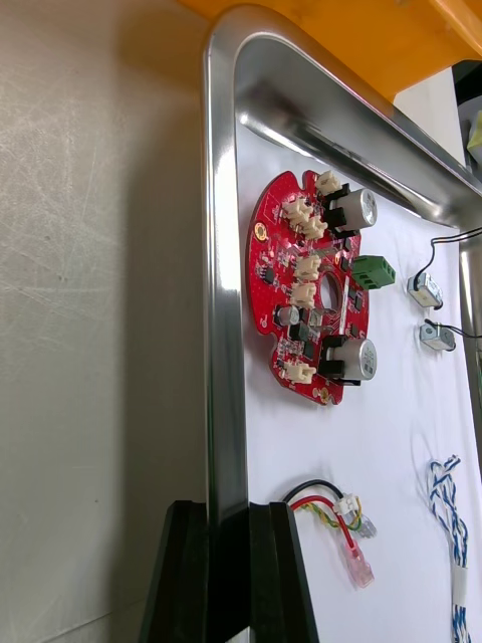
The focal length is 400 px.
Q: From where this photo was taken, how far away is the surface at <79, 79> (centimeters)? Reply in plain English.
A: Its depth is about 12.7 centimeters.
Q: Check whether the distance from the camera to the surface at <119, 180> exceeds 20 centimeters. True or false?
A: False.
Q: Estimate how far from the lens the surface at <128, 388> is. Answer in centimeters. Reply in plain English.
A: It's roughly 12.3 centimeters from the lens.
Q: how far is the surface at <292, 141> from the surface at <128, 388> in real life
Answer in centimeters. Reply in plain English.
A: Around 13.6 centimeters.
